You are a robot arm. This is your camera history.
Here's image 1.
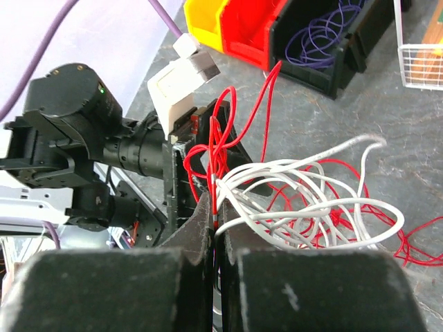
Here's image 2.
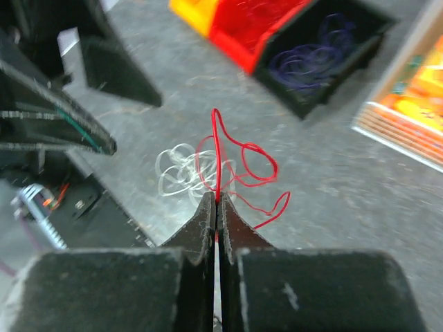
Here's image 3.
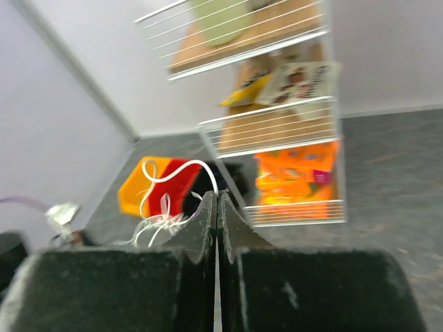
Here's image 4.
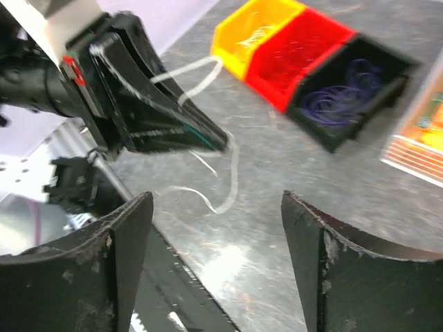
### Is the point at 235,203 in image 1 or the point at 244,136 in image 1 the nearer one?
the point at 235,203 in image 1

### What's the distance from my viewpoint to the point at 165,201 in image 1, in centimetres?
around 24.6 cm

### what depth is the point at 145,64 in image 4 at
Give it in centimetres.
around 19.7 cm

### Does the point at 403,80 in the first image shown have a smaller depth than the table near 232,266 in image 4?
yes

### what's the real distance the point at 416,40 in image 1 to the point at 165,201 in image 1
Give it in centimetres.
around 35.2 cm

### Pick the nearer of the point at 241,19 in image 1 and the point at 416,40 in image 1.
the point at 416,40 in image 1

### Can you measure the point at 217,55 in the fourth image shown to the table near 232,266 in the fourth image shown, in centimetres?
around 44.2 cm

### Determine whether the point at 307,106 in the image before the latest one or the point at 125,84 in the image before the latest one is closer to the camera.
the point at 307,106 in the image before the latest one

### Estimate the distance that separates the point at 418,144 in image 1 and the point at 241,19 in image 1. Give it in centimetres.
around 34.2 cm

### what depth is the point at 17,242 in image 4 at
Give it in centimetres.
around 59.9 cm

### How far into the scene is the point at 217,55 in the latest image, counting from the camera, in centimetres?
around 60.2 cm

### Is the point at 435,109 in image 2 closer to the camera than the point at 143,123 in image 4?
no

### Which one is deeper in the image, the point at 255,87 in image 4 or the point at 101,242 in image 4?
the point at 255,87 in image 4

